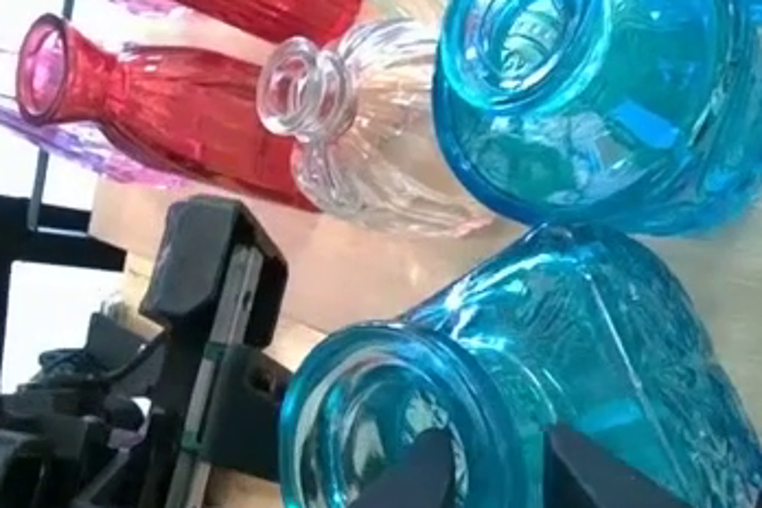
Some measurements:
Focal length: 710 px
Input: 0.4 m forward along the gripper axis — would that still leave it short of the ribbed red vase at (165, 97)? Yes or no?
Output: no
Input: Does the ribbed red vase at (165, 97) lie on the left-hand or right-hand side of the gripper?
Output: Left.
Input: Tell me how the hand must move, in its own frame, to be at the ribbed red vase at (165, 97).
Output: 0.105 m left, 0.046 m up, 0.171 m forward.
